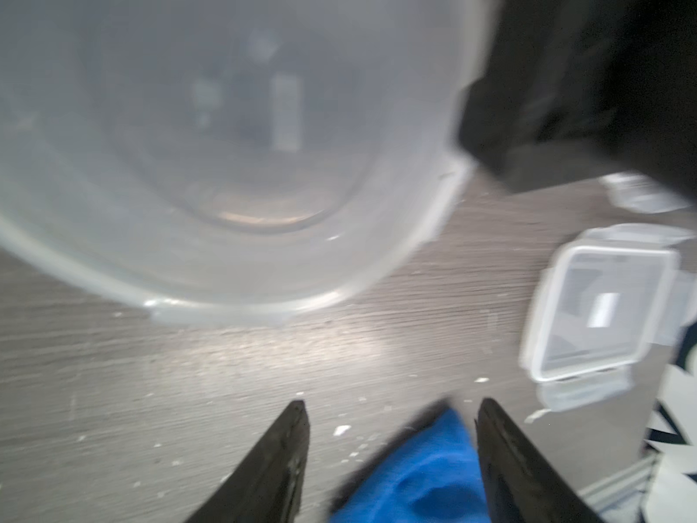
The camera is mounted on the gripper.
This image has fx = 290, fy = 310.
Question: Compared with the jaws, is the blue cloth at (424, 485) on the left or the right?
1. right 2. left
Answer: 1

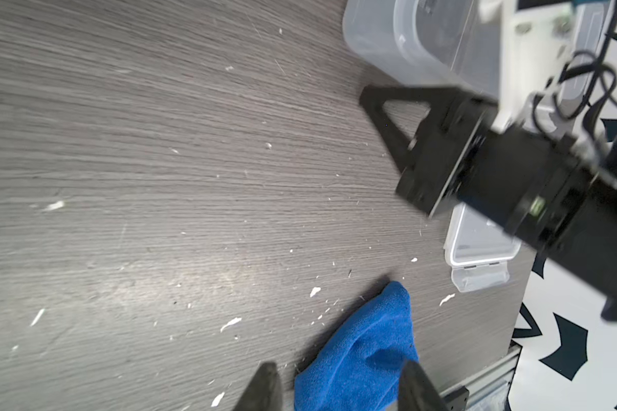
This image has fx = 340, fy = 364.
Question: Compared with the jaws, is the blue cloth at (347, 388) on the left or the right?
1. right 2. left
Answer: 1

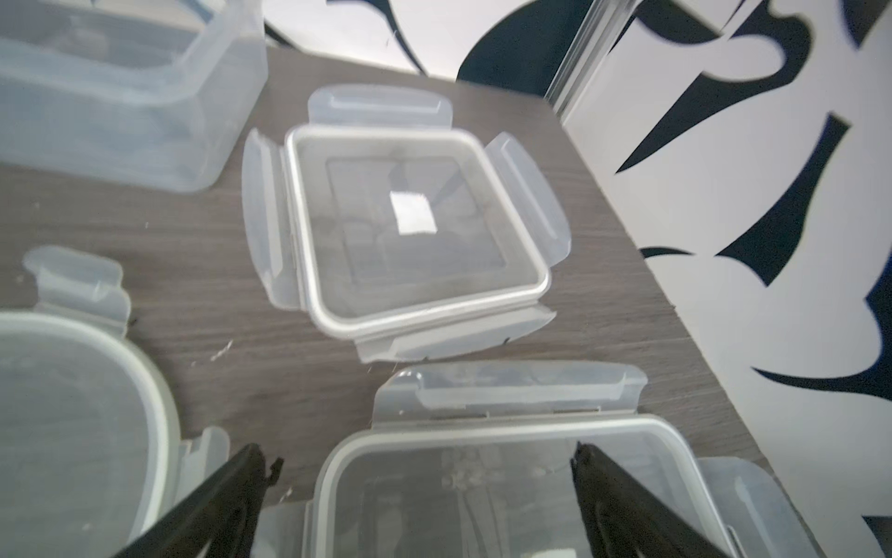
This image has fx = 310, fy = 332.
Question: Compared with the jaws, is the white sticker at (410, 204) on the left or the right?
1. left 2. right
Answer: 1

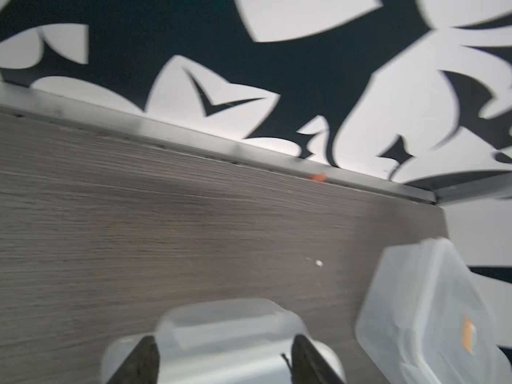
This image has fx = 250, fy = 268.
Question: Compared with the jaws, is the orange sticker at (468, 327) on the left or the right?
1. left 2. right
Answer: 2

